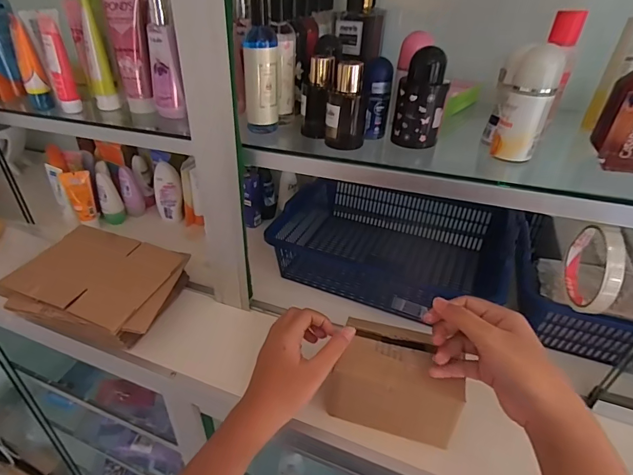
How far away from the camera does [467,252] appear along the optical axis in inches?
28.11

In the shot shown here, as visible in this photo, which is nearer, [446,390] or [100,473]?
[446,390]

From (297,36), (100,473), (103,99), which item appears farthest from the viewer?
(100,473)

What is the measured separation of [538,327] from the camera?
1.729 ft

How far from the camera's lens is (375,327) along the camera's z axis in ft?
1.460

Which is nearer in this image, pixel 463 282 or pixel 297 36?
pixel 297 36

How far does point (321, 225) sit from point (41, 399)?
0.803m

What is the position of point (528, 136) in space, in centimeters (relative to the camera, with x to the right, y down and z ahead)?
(21.2, -10.2, 42.4)

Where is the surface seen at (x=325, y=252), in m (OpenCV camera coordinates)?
(0.013, 0.028, 0.713)

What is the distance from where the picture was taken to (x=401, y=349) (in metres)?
0.416

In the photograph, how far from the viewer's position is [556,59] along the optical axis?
0.394 metres

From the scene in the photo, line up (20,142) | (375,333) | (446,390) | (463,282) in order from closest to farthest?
(446,390), (375,333), (463,282), (20,142)

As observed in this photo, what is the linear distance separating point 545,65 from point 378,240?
41.1 centimetres

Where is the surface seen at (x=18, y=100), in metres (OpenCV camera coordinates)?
(-0.516, -0.237, 0.621)

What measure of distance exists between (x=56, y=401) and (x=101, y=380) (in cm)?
11.4

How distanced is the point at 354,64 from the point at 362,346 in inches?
11.83

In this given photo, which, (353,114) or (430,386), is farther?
(353,114)

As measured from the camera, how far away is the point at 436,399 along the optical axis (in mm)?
393

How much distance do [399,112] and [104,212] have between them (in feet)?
1.993

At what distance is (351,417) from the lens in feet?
1.396

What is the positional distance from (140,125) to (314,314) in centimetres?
40.6

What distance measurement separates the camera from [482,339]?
346 millimetres

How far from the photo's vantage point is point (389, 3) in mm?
839
